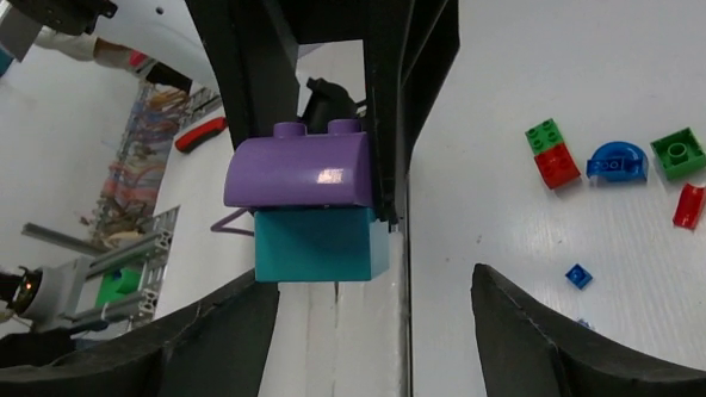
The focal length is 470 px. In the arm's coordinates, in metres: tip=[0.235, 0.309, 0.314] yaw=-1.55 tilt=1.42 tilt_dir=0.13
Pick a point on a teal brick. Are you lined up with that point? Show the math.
Teal brick: pixel (316, 244)
Spot straight below the gripper: (374, 272)
Gap right in the image ≈ 0.009 m, after correcting for the viewing angle (in raw pixels, the point is left of the landing spot)
Gap up in the image ≈ -0.006 m, after correcting for the viewing angle (in raw pixels, the point is above the landing spot)
Image right, in the arm's axes = (cos(yaw), sin(yaw)) = (cos(-1.55), sin(-1.55)) = (0.021, -1.000)
Image up, in the arm's axes = (-sin(yaw), cos(yaw)) = (1.000, 0.021)
Move = gap right × image right + gap up × image up = 0.009 × (0.021, -1.000) + (-0.006) × (1.000, 0.021) = (-0.006, -0.009) m
Goal = tip + move = (0.235, 0.309) + (-0.006, -0.009) = (0.229, 0.300) m
Distance to move = √((-0.006)² + (-0.009)²) = 0.011 m
Lined up (within 0.02 m)? 0.011 < 0.02, so yes
